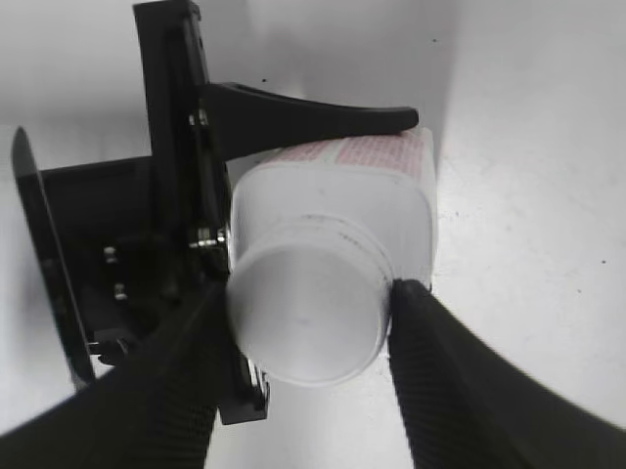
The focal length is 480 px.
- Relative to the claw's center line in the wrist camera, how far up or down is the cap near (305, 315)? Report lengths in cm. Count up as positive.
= 1.0
